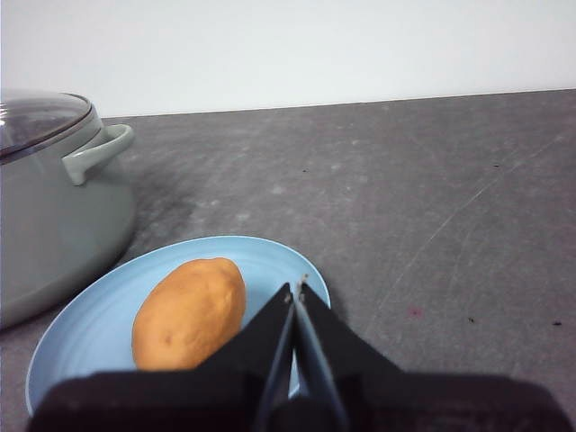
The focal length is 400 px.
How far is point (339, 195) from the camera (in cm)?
45.3
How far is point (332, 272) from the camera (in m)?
0.343
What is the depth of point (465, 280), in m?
0.312
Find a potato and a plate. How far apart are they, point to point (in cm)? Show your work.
Potato: pixel (191, 310), depth ≈ 24.1 cm
Plate: pixel (91, 325), depth ≈ 30.6 cm
Difference across the image ≈ 9.5 cm
Depth difference = 30.6 − 24.1 = 6.5 cm
Total distance = √(difference across the image² + depth difference²) = √(9.5² + 6.5²) = 11.5 cm
